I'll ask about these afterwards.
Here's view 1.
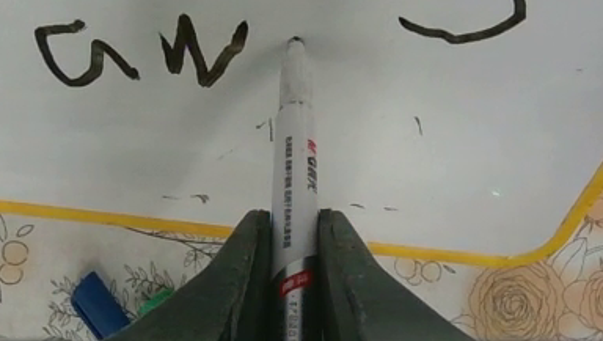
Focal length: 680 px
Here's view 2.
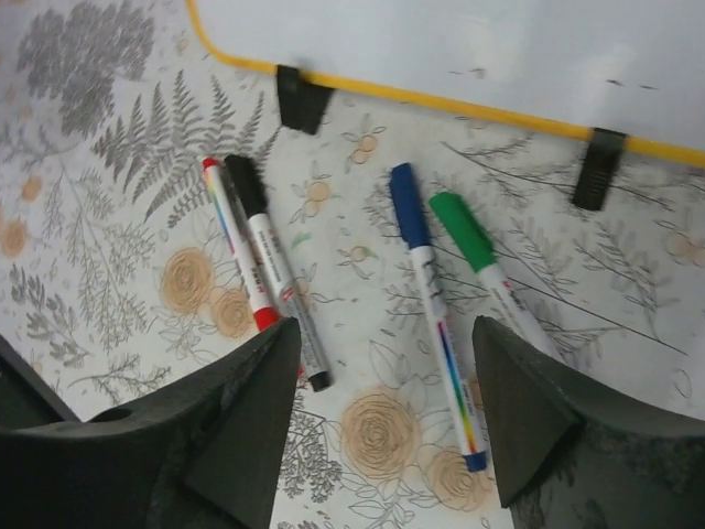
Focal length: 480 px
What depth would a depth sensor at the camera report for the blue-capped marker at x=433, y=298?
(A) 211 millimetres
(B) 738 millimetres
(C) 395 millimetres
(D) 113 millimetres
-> (A) 211 millimetres
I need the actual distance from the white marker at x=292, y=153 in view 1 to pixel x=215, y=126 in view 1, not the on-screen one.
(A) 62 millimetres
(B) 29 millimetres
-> (A) 62 millimetres
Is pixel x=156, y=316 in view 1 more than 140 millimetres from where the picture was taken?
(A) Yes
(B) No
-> (B) No
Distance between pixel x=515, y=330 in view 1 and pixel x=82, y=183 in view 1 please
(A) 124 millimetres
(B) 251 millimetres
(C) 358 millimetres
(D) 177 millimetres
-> (D) 177 millimetres
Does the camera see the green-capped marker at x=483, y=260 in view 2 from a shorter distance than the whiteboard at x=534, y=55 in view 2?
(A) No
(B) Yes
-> (A) No
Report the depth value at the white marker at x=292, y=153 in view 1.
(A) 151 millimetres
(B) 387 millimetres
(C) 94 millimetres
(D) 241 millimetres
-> (A) 151 millimetres
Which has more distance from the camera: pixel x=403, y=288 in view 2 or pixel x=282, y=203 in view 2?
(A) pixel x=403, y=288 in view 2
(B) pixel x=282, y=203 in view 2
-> (B) pixel x=282, y=203 in view 2
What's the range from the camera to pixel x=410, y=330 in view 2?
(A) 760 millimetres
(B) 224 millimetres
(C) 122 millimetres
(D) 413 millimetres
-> (B) 224 millimetres
